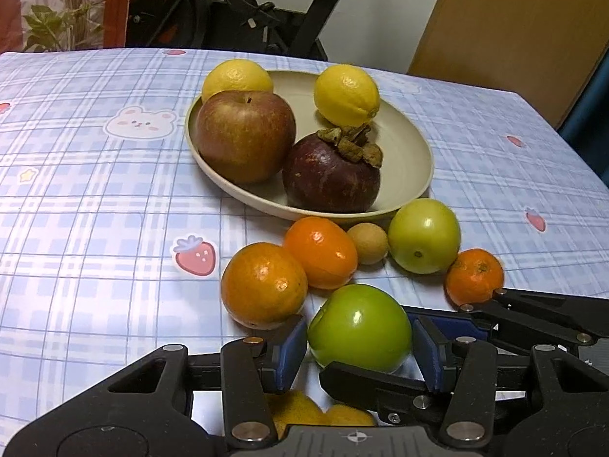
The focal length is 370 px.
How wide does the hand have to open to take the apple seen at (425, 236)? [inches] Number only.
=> 1.7
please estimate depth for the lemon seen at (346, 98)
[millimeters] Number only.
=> 277
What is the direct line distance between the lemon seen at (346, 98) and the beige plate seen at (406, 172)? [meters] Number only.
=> 0.077
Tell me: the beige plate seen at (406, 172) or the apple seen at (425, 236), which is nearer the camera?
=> apple
